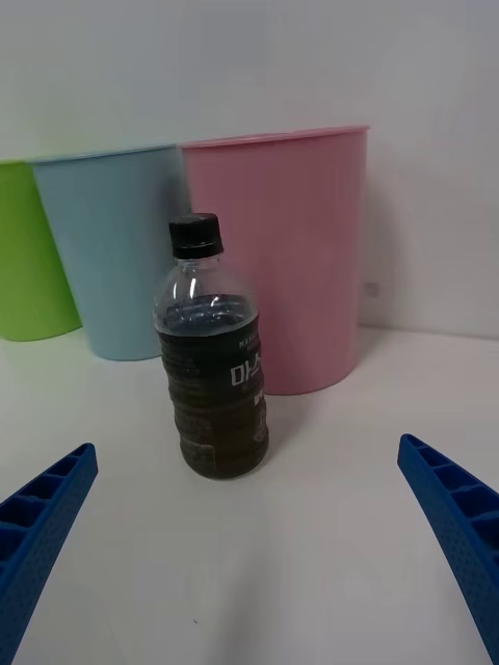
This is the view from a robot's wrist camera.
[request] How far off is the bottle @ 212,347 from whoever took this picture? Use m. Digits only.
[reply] 0.25
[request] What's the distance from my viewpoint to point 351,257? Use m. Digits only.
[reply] 0.35
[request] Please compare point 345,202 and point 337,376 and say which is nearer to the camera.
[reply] point 345,202
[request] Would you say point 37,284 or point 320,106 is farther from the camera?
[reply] point 37,284
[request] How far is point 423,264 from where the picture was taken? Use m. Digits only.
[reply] 0.44
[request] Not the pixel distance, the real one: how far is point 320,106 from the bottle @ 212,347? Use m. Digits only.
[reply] 0.31
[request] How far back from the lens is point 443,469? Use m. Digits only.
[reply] 0.12
